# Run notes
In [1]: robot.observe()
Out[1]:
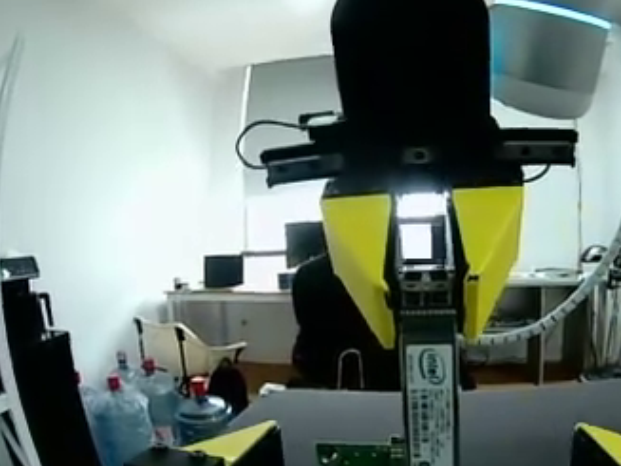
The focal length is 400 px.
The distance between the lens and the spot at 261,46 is 2.993 m.
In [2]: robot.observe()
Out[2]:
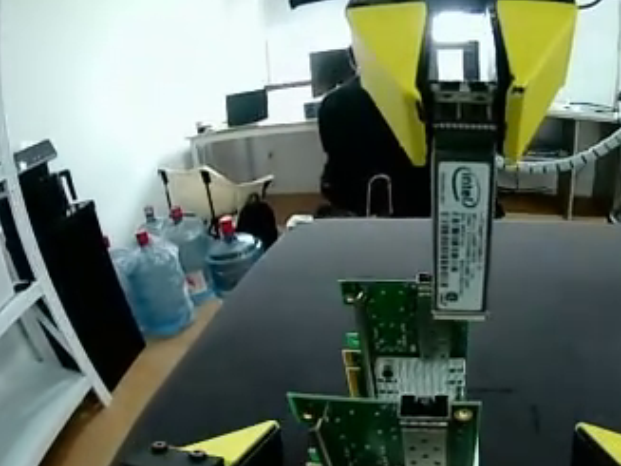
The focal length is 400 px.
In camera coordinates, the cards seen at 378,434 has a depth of 0.127 m.
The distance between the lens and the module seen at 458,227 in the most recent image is 0.111 m.
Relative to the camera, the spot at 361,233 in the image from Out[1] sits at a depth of 0.152 m.
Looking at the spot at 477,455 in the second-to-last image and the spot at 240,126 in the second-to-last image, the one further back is the spot at 240,126 in the second-to-last image.
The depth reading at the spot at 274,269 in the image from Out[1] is 3.260 m.
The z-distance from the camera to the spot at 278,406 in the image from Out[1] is 0.590 m.
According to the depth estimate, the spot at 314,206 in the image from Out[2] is 3.136 m from the camera.
